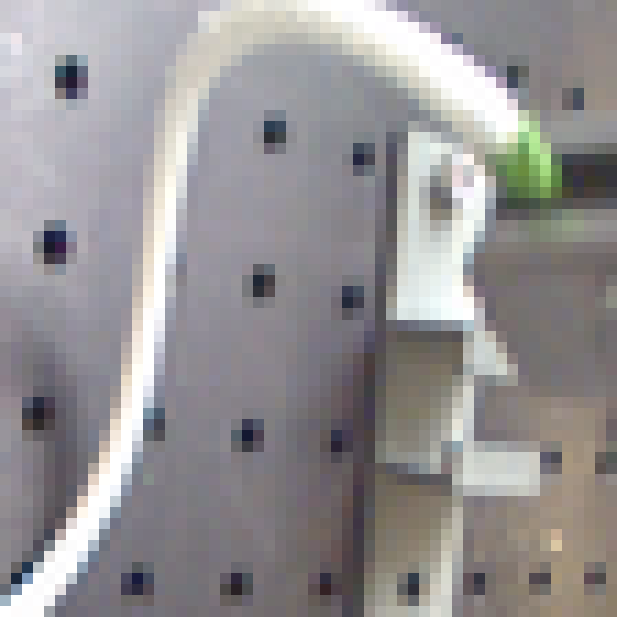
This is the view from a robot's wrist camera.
(1) which one closer to camera, point column 578, row 468 or the fixture at pixel column 446, row 424?
Solution: The fixture at pixel column 446, row 424.
(2) So how far away from us is point column 446, row 214 in this picture? Answer in cm. No need to be exact.
Solution: Approx. 27 centimetres.
(3) Point column 60, row 60 nearer to the lens than point column 358, row 115?
Solution: Yes.
(4) What's the distance to point column 148, row 556 from the camera position? Answer in cm. No need to be exact.
Solution: Approx. 23 centimetres.
